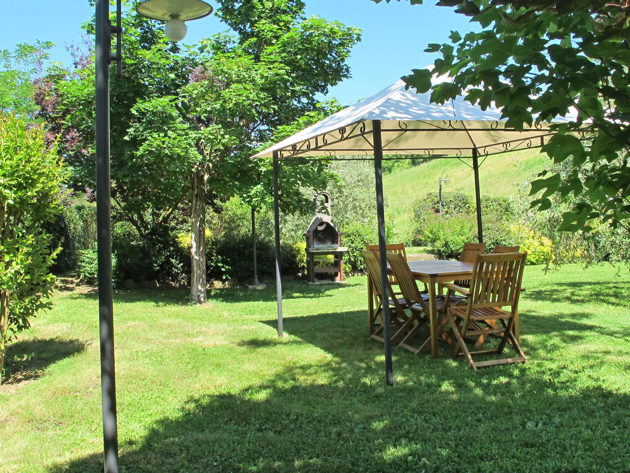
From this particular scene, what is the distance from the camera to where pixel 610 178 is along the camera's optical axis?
6.55ft

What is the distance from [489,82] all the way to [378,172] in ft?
9.22

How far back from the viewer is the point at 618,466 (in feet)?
9.79

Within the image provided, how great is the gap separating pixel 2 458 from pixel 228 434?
1483 millimetres

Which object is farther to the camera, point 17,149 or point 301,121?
point 301,121

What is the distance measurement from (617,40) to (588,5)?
227 millimetres

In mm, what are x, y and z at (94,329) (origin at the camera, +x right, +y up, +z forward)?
(-3319, -1408, 7504)

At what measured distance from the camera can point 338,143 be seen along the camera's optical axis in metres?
8.27

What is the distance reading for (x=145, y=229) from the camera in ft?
41.4

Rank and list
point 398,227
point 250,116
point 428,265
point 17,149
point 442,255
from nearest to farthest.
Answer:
point 17,149
point 428,265
point 250,116
point 442,255
point 398,227

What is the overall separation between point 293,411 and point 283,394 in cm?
45

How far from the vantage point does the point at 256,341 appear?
661cm

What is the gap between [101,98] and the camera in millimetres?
2637

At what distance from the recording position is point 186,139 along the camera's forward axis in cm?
880

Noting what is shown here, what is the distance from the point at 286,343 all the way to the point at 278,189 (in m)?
3.15

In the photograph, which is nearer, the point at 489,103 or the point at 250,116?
the point at 489,103

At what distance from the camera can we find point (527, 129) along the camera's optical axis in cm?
643

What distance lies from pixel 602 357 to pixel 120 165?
27.2 feet

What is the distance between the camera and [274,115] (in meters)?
10.8

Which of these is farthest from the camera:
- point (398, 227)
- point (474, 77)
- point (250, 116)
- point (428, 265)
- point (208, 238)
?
point (398, 227)

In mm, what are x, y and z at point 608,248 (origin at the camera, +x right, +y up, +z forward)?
(5269, -207, 8930)

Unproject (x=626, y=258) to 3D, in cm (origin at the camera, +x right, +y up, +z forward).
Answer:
(545, -38, 870)

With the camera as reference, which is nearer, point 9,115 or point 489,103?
point 489,103
